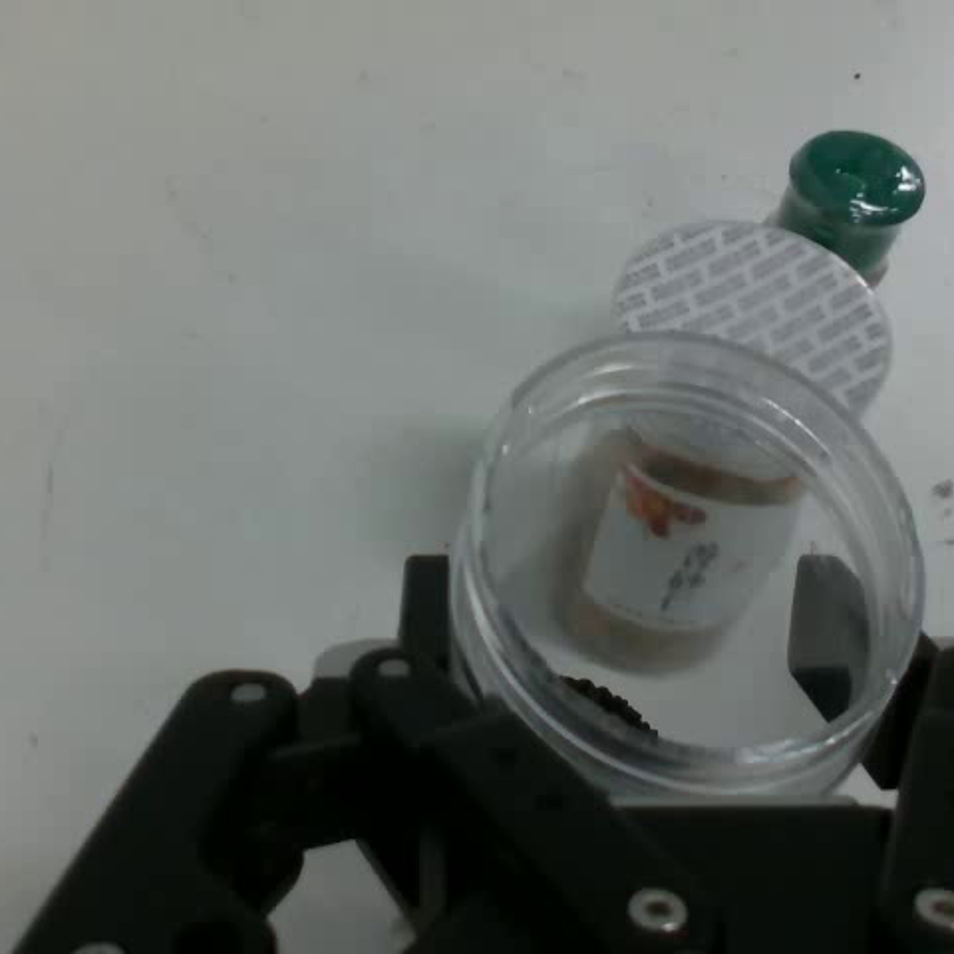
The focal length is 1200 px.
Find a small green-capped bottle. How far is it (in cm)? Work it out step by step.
Location: (853, 183)
Opposite edges: (791, 163), (901, 223)
Span in the image = √((901 − 791)² + (223 − 163)²) = 125 px
Physical span ≈ 3.3 cm
Depth = focal length × physical span / span in the image = 1200 × 3.3 / 125 = 31.7 cm
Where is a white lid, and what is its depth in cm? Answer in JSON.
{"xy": [754, 299], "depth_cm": 27.2}
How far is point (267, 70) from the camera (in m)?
0.49
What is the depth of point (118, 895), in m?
0.10
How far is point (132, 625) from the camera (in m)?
0.35
